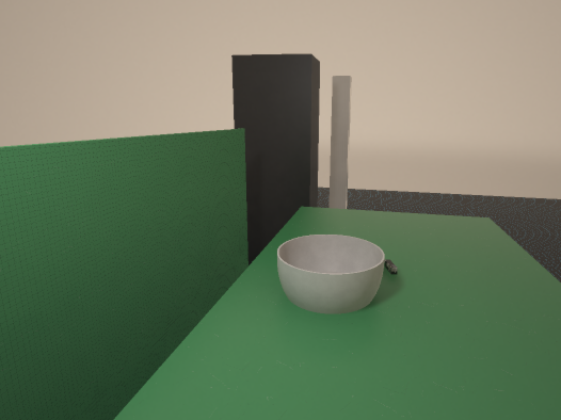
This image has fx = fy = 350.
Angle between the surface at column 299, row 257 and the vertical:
10 deg
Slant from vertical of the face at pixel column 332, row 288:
4 deg
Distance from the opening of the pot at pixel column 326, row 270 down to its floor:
9.7 centimetres
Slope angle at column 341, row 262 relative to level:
73 deg
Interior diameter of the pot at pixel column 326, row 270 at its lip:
24.1 centimetres
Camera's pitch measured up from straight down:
75 deg
